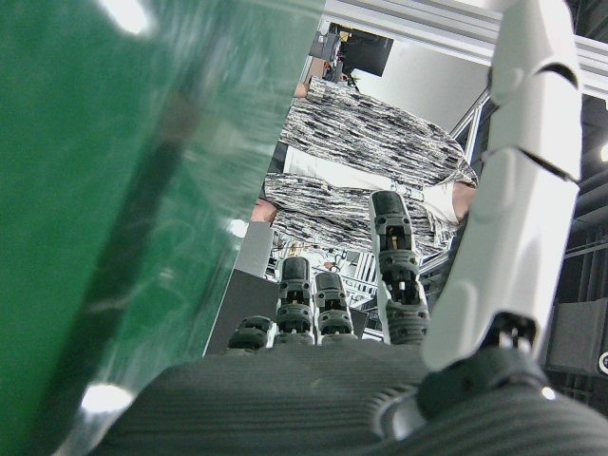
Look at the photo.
**What's the camera depth reading for the spot at (241, 115)?
(1) 0.634 m (2) 0.174 m (3) 1.213 m (4) 0.332 m**
(2)

**Looking at this photo, is the spot at (350, 351) or the spot at (299, 278) farther from where the picture was taken?
(1) the spot at (350, 351) (2) the spot at (299, 278)**
(2)

**Check if the spot at (199, 18) is closer to camera than the spot at (423, 301).
(1) Yes (2) No**
(1)

**Roughly how far is the spot at (199, 18) from the spot at (350, 351) in the actual scene?
(1) 0.091 m (2) 0.044 m**
(1)

